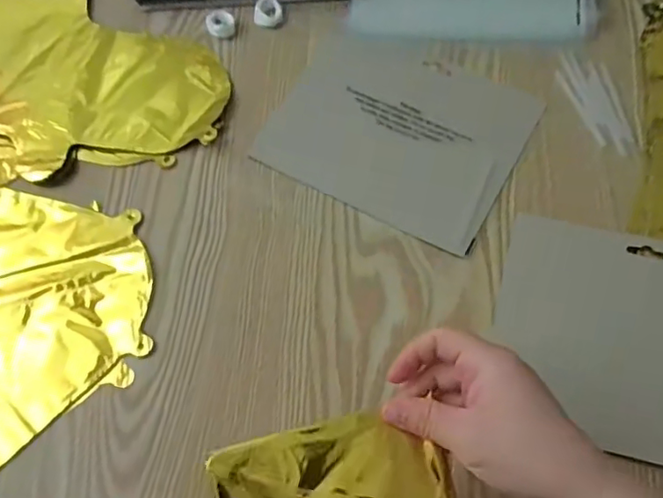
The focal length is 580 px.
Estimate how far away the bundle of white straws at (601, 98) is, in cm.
47.7
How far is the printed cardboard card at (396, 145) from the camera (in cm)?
47.2
